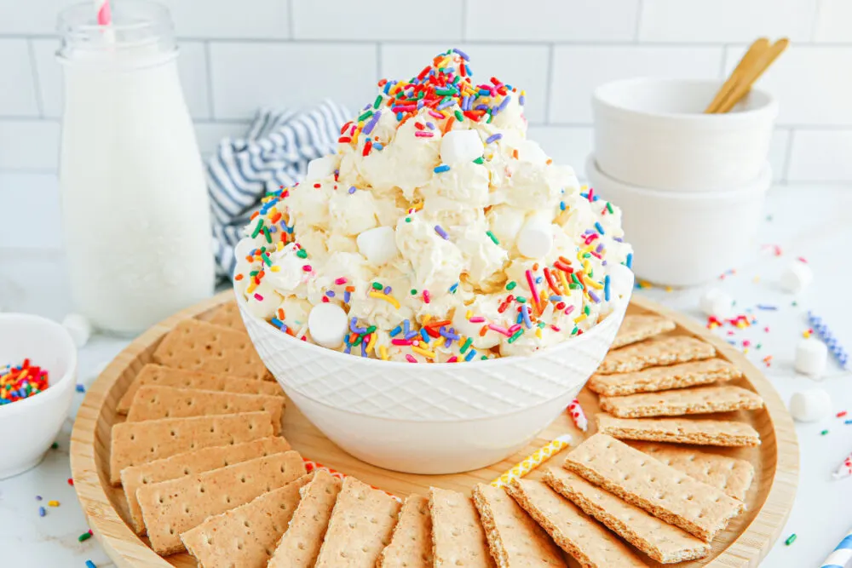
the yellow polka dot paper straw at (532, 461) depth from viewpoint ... 48 centimeters
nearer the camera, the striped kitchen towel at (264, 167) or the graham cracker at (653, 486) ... The graham cracker
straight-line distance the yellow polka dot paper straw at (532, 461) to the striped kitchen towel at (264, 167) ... 25 centimeters
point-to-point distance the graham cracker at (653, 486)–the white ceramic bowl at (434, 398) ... 8 centimeters
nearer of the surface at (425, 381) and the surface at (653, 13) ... The surface at (425, 381)
